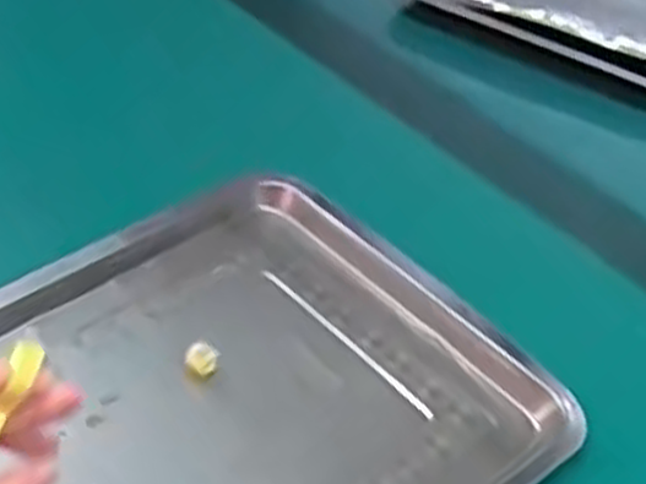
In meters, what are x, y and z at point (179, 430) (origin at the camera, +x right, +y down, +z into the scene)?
(-0.082, 0.107, 0.531)

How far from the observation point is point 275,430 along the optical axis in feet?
1.788

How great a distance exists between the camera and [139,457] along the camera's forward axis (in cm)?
51.4

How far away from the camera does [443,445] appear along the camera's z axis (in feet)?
1.839

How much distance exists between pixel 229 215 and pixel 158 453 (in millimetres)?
203

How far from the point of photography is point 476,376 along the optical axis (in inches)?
23.39

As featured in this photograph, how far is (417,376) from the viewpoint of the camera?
593 millimetres

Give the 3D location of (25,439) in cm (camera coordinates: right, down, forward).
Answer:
(-11.9, 7.9, 36.6)

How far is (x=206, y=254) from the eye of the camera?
0.644 meters

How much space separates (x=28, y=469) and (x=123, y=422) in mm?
181

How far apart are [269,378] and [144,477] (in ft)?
0.345

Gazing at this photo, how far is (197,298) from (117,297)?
53 mm

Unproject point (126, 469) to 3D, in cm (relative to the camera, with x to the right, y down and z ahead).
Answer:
(-10.8, 12.5, 50.8)

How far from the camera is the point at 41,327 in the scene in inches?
22.22

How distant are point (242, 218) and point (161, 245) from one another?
6.4 centimetres

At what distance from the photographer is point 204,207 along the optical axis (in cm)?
66.3

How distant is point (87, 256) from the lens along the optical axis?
0.594 meters
